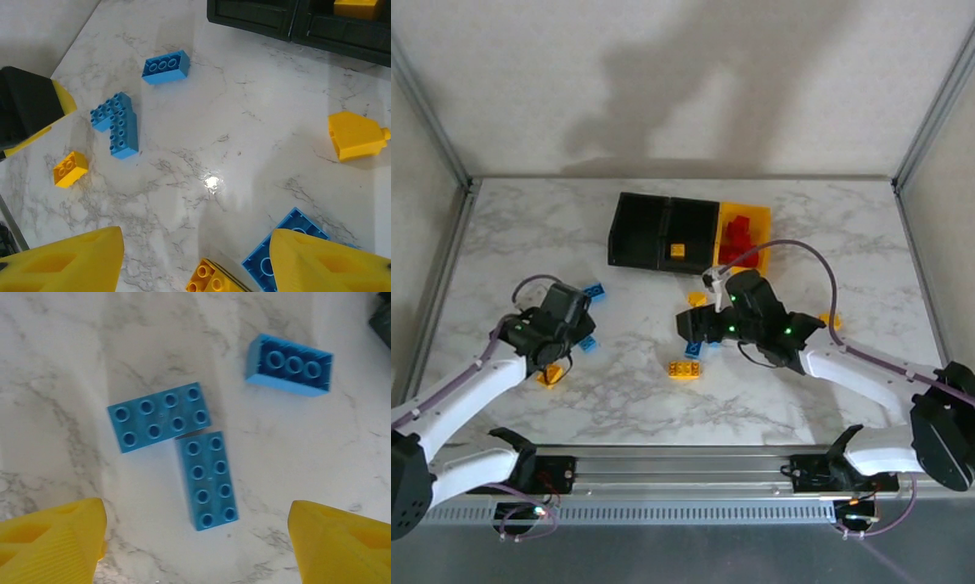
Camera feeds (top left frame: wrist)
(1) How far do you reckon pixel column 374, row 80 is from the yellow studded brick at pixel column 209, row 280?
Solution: 22.9 cm
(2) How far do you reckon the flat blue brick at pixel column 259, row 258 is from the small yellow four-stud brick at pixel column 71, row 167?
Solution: 28.1 cm
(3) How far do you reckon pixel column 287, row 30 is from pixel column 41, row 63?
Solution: 56.9 cm
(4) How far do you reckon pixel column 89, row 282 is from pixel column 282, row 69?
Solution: 26.2 cm
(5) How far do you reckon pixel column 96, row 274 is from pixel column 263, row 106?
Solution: 22.8 cm
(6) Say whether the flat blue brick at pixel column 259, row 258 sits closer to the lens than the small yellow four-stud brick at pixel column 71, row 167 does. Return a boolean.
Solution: true
